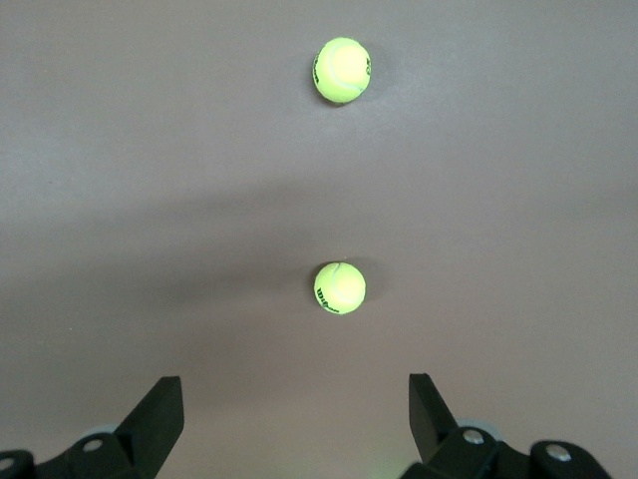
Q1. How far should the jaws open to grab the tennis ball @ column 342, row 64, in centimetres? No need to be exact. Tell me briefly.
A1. 7 cm wide.

